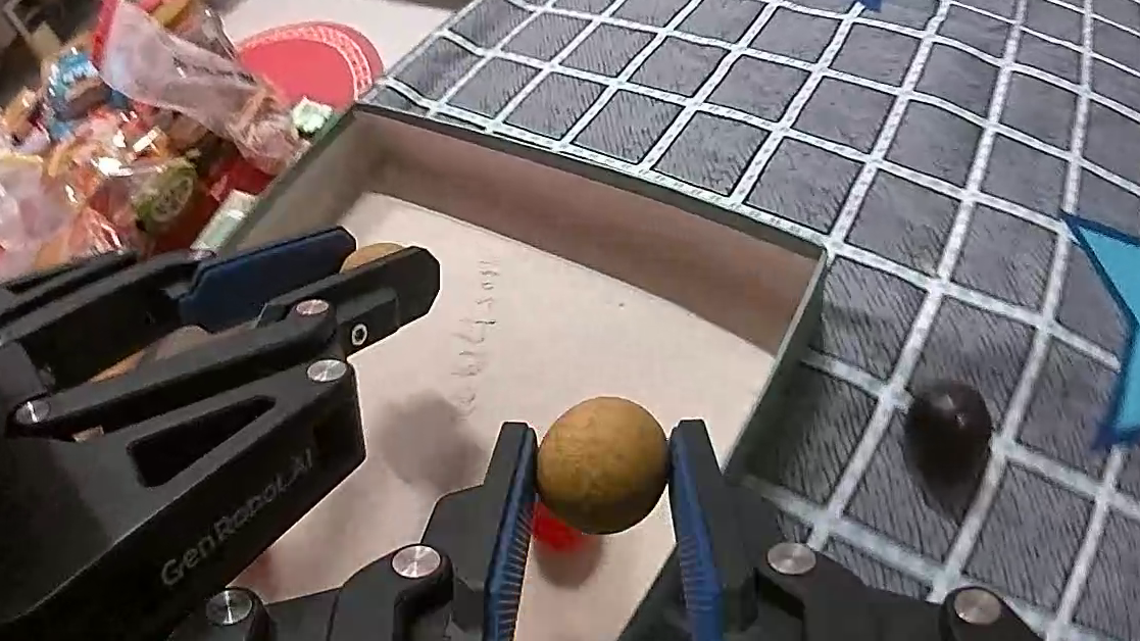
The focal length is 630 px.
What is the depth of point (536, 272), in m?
0.218
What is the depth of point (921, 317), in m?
0.178
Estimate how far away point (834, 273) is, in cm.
19.5
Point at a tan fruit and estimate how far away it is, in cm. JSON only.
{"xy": [600, 470], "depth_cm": 10.9}
